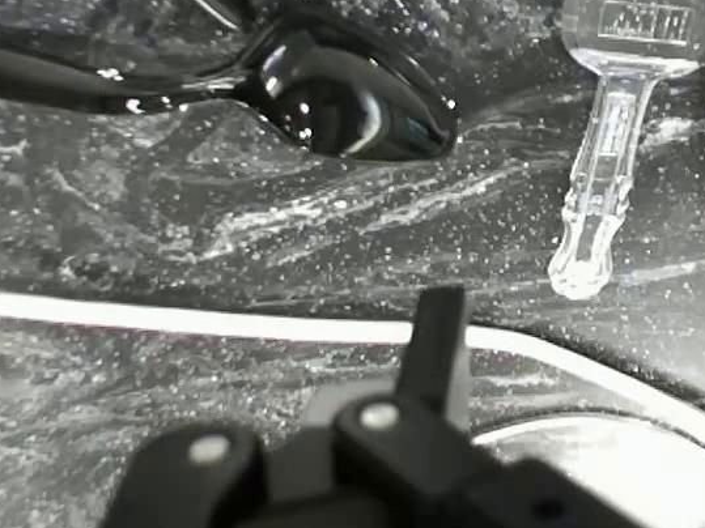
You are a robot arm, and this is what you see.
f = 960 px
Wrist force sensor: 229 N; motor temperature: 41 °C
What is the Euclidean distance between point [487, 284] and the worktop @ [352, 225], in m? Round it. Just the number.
0.07
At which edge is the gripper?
It comes in from the bottom edge.
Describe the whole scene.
A dark, speckled surface with pale streaks fills the view, with a shiny black spoon-like object at the upper left and a clear, ridged plastic object at the upper right. A white curved strip runs across the middle, and part of a bright, rounded object shows at the lower right. Dark gripper parts reach in from the bottom.
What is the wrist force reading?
The wrist force sensor reads 229 N.
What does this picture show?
A dark gripper is seen over a dark, streaked surface with a glossy black spoon-like object and a clear plastic object on it.
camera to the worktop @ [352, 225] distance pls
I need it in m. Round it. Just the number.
0.40
